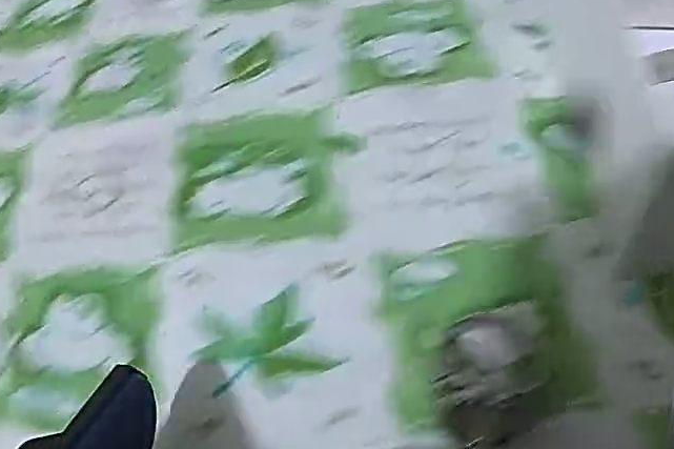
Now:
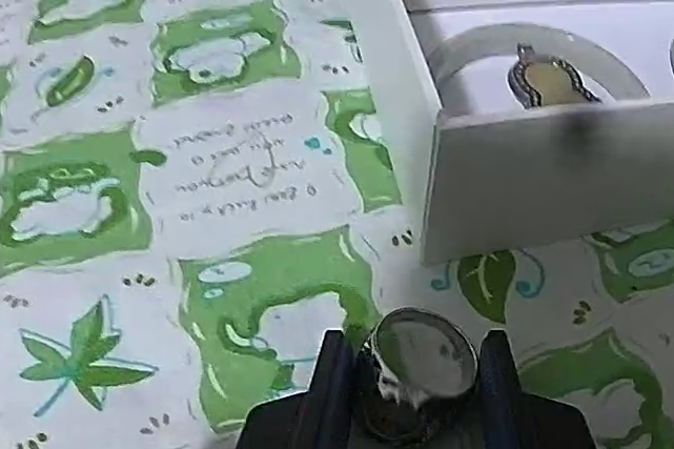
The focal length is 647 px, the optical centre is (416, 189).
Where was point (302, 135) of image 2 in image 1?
[499, 138]
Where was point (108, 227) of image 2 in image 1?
[299, 212]
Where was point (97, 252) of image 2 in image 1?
[286, 236]
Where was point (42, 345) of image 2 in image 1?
[223, 325]
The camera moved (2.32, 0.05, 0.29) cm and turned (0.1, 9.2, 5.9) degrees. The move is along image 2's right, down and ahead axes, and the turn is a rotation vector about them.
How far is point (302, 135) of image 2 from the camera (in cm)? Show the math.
Same point in image 1: (499, 138)
Lens distortion: small
With the camera's turn undone = (499, 138) rotated by (-0.1, -9.2, -5.9) degrees = (389, 137)
Parallax in x = 389 - 302 = 87 px
Pixels from centre = 389 - 416 = -27 px
Depth = (focal length * move right - pixels from centre * move ahead) / parallax = (647 * 2.32 - (-27) * 0.29) / 87 = (1501.04 - (-7.83)) / 87 = 1508.87 / 87 = 17.3 cm
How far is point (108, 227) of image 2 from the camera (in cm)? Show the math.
Same point in image 1: (299, 212)
Lens distortion: too large to triangulate
Depth: about 14.4 cm
